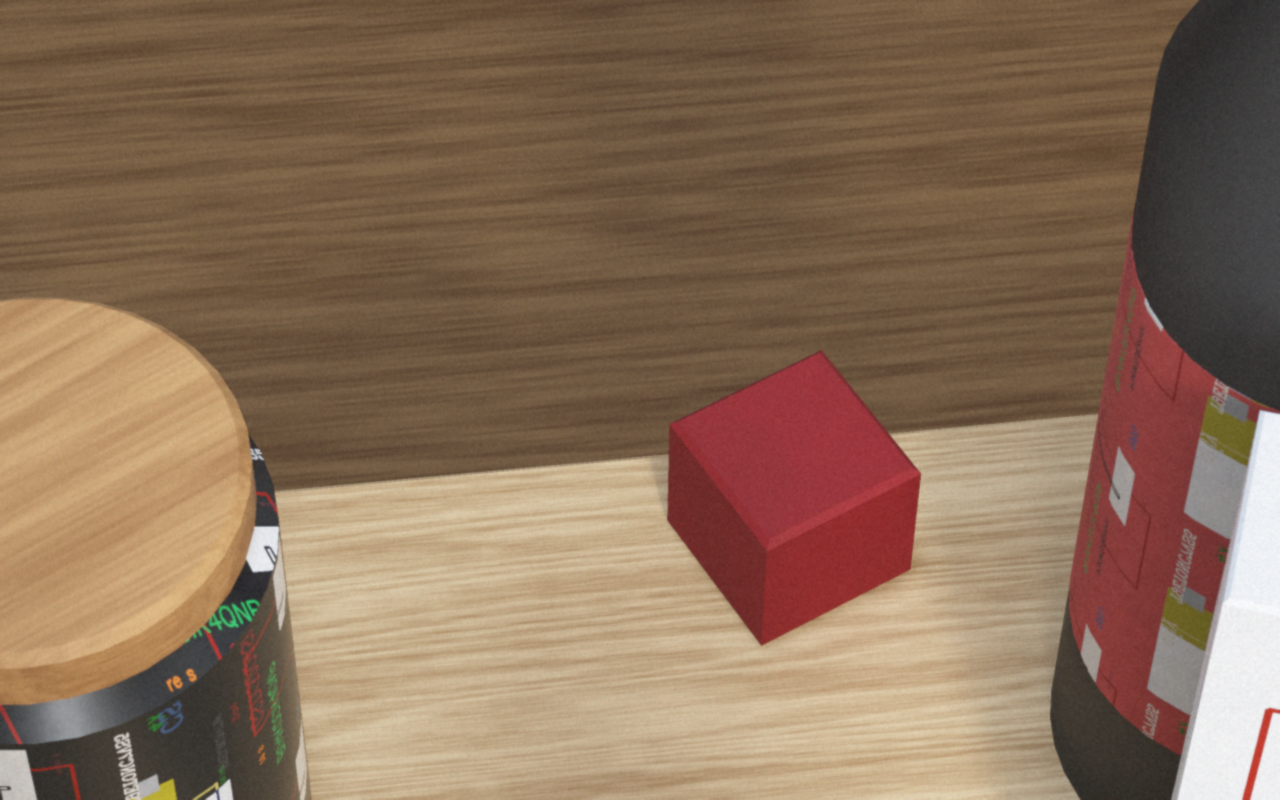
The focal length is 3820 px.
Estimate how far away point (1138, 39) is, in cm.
178.8
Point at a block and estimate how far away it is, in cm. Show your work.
Position in the image: (792, 496)
Edge pixels: (739, 390), (847, 601)
Apparent size = √((847 − 739)² + (601 − 390)²) = 237 px
Actual size ≈ 5.0 cm
Distance from the camera = focal length × actual size / apparent size = 3820 × 5.0 / 237 = 80.6 cm
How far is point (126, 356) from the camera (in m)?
0.668
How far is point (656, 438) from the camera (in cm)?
164.5
